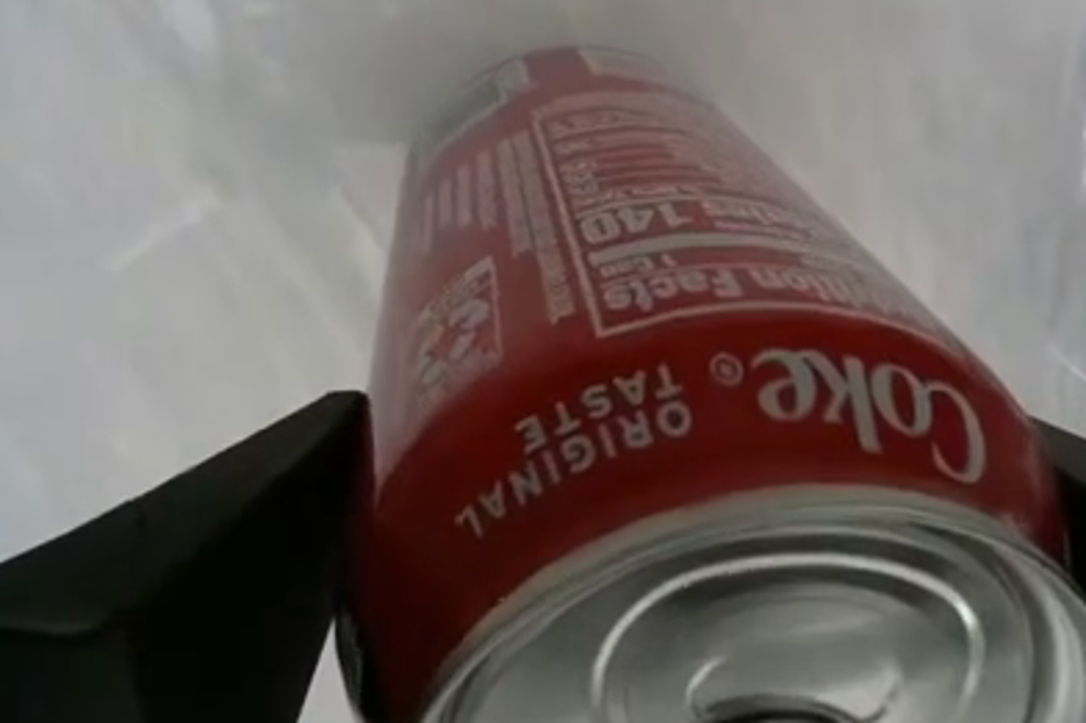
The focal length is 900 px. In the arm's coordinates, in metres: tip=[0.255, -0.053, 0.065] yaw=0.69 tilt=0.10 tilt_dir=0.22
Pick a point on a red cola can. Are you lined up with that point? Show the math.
Red cola can: pixel (707, 536)
Spot straight below the gripper: (641, 427)
Gap right in the image: about -0.003 m
Gap up in the image: about 0.018 m (measured parallel to the ground, though from here the point appears below the landing spot)
Image right, in the arm's axes = (cos(yaw), sin(yaw)) = (cos(0.69), sin(0.69)) = (0.771, 0.637)
Image up, in the arm's axes = (-sin(yaw), cos(yaw)) = (-0.637, 0.771)
Move = gap right * image right + gap up * image up = -0.003 * (0.771, 0.637) + 0.018 * (-0.637, 0.771) = (-0.014, 0.012) m
New position = tip + move = (0.255, -0.053) + (-0.014, 0.012) = (0.241, -0.041) m
Distance to move = sqrt((-0.014)^2 + 0.012^2) = 0.018 m
Lined up (within 0.02 m)? 0.018 < 0.02, so yes
